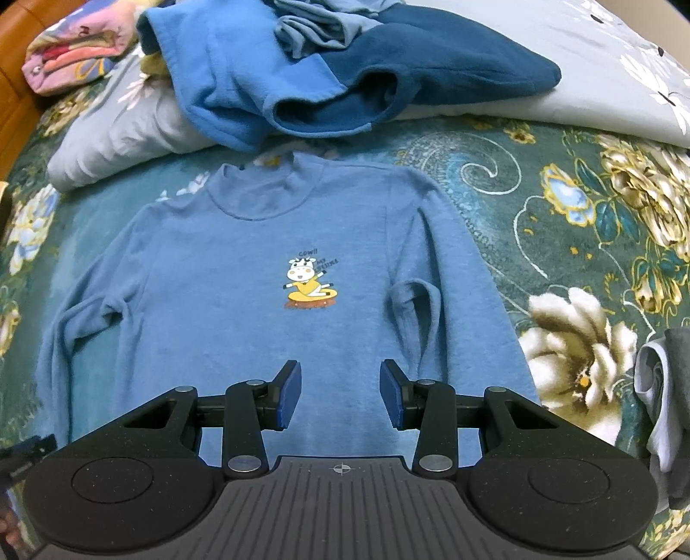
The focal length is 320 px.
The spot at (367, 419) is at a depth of 241 mm.
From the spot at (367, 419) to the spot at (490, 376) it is 103 mm.
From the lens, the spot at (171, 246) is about 328 mm away.
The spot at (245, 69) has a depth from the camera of 261 mm.
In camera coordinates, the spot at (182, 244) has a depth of 327 mm.
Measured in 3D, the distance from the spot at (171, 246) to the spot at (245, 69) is 212 mm.
